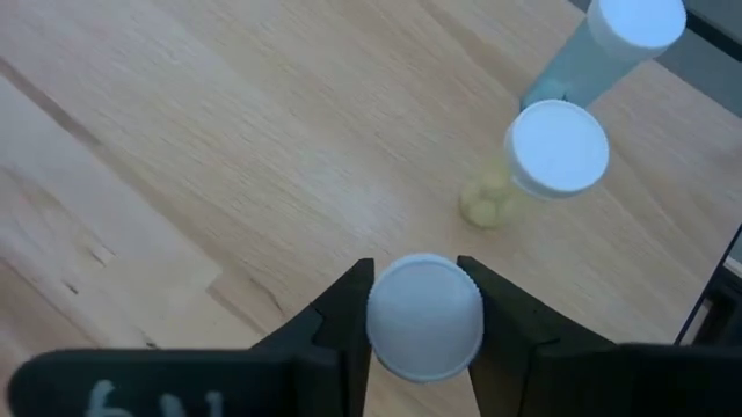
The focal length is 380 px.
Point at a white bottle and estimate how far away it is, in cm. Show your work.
Pixel: (550, 166)
Opposite edges: (513, 122), (544, 200)
Span in the image = √((544 - 513)² + (200 - 122)²) = 84 px
Physical span ≈ 2.2 cm
Depth = focal length × physical span / span in the image = 380 × 2.2 / 84 = 10.0 cm
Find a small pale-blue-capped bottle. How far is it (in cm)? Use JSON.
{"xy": [627, 30], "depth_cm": 10.6}
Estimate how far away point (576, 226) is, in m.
0.154
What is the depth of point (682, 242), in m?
0.155
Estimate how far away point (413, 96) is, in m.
0.165
